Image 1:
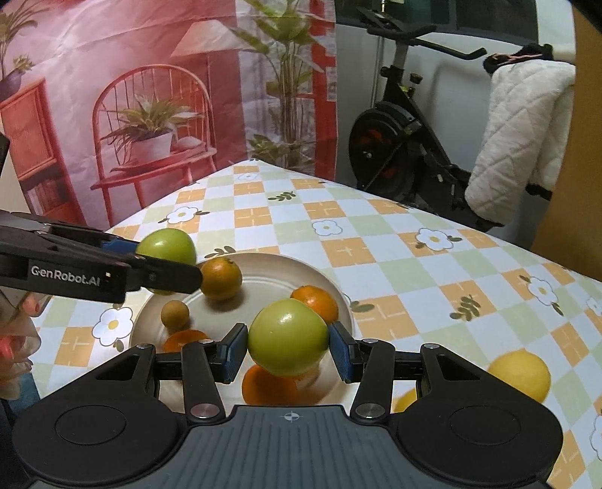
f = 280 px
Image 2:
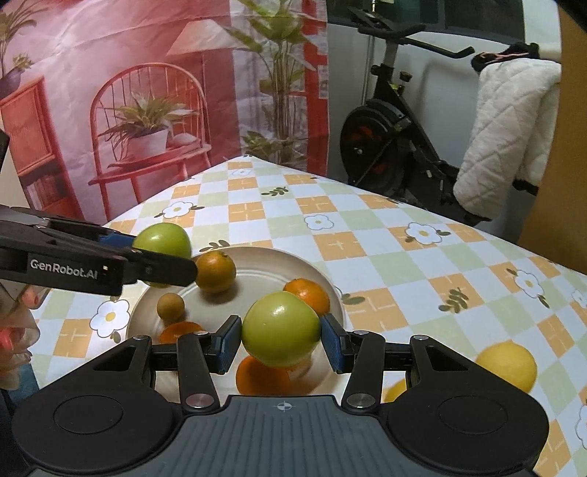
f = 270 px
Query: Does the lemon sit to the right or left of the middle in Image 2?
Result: right
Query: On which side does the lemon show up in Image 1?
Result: right
